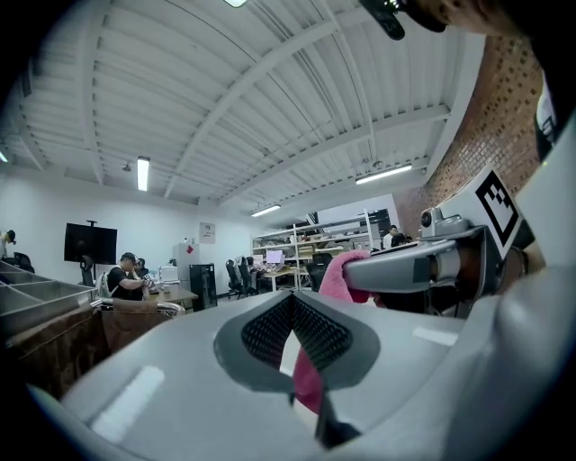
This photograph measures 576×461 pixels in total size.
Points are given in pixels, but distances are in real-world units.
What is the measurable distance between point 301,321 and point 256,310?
0.136 ft

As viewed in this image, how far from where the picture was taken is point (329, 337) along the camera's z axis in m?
0.063

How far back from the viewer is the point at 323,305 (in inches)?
3.13

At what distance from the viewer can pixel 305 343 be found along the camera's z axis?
8.2 cm

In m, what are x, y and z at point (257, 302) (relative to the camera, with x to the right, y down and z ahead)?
(-0.022, 0.058, 0.084)

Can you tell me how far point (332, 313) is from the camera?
69mm

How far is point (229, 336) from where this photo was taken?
0.164 feet

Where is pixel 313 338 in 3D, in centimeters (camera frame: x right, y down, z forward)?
(1.7, 8.3, 7.6)

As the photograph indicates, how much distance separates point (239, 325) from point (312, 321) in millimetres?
49

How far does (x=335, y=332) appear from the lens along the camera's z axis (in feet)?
0.200

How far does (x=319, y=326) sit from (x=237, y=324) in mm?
51

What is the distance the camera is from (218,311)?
7.0 cm

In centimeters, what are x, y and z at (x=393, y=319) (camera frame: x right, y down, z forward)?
(5.7, 5.4, 5.3)

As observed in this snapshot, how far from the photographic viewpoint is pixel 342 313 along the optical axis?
0.067 meters

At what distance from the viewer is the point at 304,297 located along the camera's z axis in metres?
0.094
